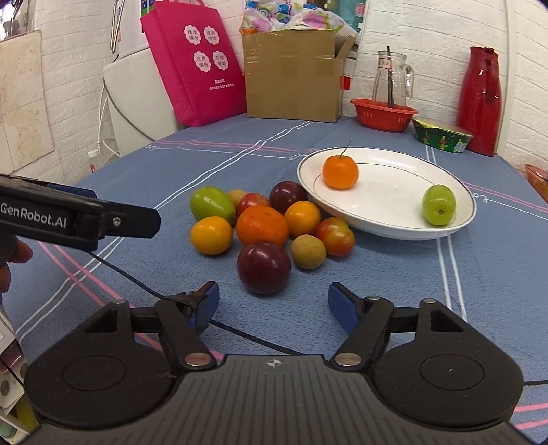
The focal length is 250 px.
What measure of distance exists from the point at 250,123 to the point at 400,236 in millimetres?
522

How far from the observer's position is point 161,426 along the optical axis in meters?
0.033

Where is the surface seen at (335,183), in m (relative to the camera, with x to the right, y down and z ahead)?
(0.062, -0.043, 0.262)

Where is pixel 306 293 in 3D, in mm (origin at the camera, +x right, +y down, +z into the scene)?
(20, 46, 166)

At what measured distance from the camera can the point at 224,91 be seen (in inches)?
25.66

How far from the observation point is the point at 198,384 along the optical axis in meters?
0.046

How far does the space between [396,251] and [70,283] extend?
28.4cm

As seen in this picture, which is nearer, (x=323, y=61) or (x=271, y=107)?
(x=323, y=61)

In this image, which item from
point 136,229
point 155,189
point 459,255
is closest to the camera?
point 136,229

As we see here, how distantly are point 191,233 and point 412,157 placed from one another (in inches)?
11.20

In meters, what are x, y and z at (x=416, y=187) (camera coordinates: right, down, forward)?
(0.169, -0.044, 0.273)

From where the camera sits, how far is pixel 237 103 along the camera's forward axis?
70.9cm

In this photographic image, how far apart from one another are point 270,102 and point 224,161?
1.126 feet

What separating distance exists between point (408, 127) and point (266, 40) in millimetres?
445

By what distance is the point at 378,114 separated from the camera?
0.519 metres

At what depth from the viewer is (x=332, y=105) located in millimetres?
578

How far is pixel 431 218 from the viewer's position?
0.203 metres

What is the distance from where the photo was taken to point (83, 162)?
79.7 cm

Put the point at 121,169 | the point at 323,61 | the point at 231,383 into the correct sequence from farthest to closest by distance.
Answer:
the point at 323,61 > the point at 121,169 > the point at 231,383

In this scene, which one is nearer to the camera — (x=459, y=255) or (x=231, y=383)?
(x=231, y=383)

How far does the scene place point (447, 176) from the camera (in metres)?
0.257

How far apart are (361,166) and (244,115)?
49.9 centimetres

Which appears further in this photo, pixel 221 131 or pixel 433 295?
pixel 221 131
